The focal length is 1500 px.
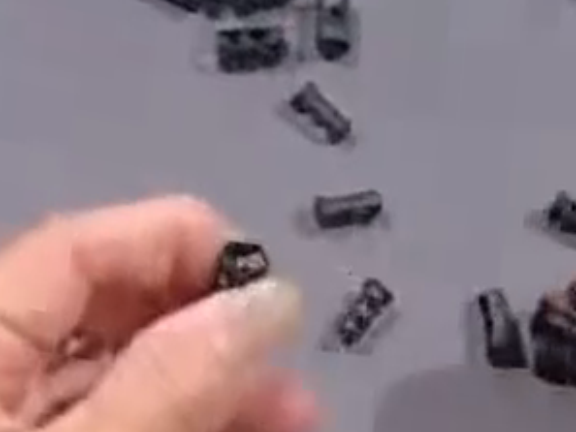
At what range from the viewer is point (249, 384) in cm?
27.8

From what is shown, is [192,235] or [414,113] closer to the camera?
[192,235]

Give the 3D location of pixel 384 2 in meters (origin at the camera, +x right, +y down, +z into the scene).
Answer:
(0.026, -0.058, 0.407)

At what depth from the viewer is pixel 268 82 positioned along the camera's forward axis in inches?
15.53

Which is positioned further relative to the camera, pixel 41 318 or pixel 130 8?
pixel 130 8

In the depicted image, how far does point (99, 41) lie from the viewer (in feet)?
1.31

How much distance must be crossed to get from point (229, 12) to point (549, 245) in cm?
10.5

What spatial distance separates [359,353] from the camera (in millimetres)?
358

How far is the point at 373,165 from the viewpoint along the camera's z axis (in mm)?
383

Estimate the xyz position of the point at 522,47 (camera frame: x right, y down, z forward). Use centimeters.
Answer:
(6.3, -4.5, 40.2)

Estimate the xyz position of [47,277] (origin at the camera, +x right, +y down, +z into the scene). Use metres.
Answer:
(-0.043, 0.011, 0.266)

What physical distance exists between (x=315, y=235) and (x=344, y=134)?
2.9 centimetres

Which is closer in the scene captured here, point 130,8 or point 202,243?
point 202,243

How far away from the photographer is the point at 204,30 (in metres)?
0.40

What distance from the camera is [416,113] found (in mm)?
392

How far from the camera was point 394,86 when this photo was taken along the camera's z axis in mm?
395

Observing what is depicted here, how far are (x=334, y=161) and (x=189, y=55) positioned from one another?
0.164 ft

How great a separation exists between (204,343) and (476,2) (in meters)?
0.17

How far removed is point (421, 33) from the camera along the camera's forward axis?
40.4 centimetres

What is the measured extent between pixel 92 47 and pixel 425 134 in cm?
9.1

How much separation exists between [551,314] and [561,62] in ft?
0.25
